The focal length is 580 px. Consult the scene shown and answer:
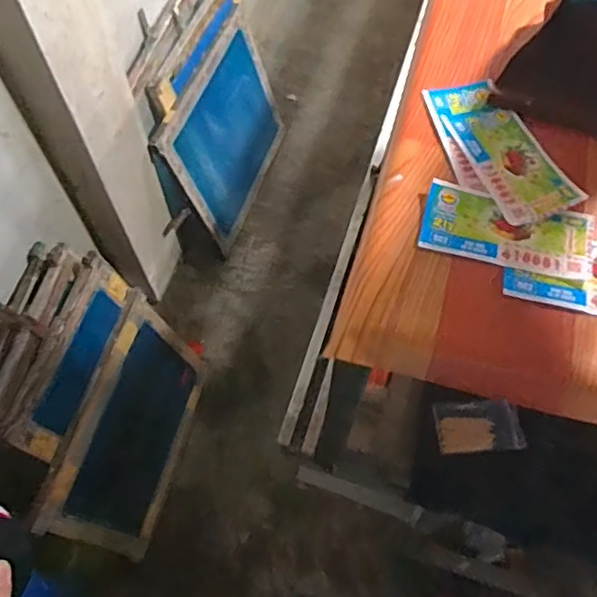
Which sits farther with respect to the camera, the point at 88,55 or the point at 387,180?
the point at 88,55

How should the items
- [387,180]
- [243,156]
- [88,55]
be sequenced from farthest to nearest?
[243,156]
[88,55]
[387,180]

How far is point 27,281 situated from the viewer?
123.5 centimetres

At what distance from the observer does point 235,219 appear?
190.0cm

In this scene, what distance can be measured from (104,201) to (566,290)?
1167 millimetres

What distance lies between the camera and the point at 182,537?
1.538 metres

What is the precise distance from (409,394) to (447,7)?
1.586 feet

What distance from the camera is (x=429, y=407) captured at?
2.584 ft

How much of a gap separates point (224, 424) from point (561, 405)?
139.7 cm

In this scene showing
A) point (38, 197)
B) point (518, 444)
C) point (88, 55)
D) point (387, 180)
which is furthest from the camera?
point (38, 197)

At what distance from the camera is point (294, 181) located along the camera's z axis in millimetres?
2112

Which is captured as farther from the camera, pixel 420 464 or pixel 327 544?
pixel 327 544

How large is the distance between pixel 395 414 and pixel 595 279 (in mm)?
436

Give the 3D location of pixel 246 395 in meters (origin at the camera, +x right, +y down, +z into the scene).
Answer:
(-0.155, 0.289, 1.711)

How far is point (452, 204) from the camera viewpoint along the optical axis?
445mm

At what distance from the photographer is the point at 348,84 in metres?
1.985

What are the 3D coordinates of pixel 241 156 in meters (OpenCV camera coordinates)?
(-0.187, -0.468, 1.902)

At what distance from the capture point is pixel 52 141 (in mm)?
1193

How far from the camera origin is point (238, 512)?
1.537 meters

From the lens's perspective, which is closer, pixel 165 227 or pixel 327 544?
pixel 327 544

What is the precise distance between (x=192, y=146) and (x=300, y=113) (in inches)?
30.85

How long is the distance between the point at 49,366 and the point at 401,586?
95.5 centimetres

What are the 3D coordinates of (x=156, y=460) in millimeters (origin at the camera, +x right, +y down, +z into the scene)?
(-368, 420, 1495)
